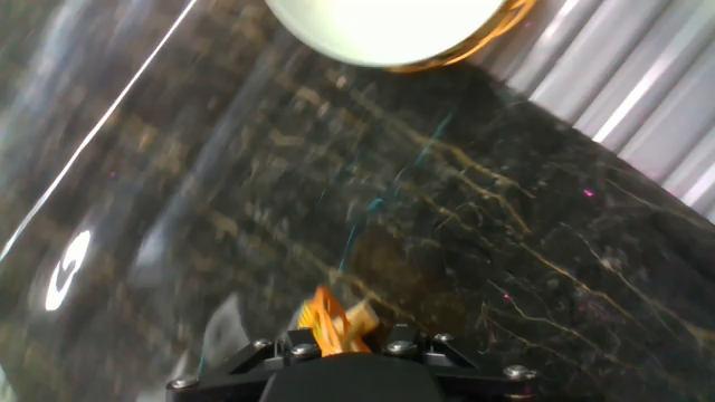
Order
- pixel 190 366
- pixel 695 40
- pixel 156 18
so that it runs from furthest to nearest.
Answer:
pixel 190 366, pixel 156 18, pixel 695 40

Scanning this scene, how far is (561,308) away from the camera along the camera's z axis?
1.349 ft

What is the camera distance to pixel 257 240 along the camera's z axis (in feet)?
1.532

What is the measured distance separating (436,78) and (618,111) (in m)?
0.139

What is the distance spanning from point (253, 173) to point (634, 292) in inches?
13.02

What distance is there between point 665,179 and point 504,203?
0.384 feet

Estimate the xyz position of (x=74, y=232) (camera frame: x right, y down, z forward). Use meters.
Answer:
(-0.290, 0.037, 0.514)

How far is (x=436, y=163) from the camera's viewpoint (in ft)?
1.369

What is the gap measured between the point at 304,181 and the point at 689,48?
1.028 feet

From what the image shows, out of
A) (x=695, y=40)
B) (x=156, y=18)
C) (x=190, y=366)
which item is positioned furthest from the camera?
(x=190, y=366)

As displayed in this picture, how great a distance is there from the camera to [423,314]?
1.444 feet

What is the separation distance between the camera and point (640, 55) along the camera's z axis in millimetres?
374

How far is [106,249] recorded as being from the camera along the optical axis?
0.508m

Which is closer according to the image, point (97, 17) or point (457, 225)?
point (457, 225)

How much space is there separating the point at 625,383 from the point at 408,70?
306mm

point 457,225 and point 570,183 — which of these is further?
point 457,225

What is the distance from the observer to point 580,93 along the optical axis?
0.386 meters

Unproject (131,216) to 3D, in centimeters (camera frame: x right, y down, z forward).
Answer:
(-22.4, 1.9, 49.5)

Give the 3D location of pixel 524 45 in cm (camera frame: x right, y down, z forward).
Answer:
(12.6, -11.6, 39.0)

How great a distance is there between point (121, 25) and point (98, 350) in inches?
13.00

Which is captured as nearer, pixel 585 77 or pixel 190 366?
pixel 585 77

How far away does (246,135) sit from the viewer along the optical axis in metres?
0.452

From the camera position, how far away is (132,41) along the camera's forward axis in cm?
46.1
